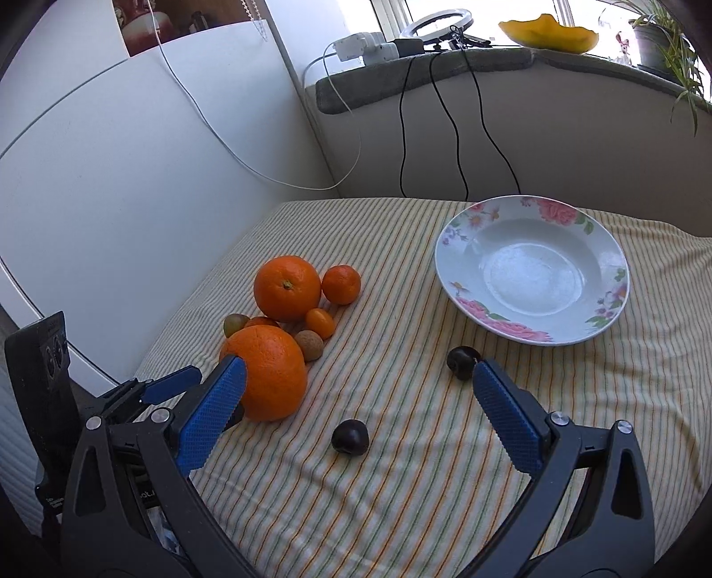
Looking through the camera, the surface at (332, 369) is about 20.8 cm away.
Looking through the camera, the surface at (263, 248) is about 38.7 cm away.
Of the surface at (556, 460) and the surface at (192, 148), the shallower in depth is the surface at (556, 460).
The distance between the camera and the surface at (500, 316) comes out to 17.5 cm.
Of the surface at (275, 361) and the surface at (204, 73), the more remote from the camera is the surface at (204, 73).
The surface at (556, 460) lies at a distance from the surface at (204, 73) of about 55.7 cm.
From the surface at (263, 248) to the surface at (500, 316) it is 33.0 cm.
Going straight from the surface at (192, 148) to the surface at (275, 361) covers 36.8 cm.
